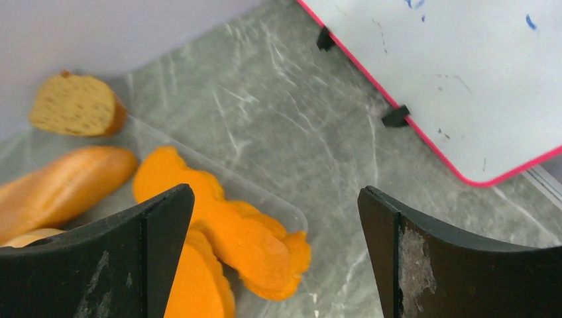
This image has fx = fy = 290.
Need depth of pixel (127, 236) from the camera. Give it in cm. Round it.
9 cm.
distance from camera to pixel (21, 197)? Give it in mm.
290 mm.
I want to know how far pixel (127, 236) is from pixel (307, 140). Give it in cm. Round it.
28 cm.
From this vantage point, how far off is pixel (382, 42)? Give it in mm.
330 mm.
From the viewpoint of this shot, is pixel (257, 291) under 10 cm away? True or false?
False.
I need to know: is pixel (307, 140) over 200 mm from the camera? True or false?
True.
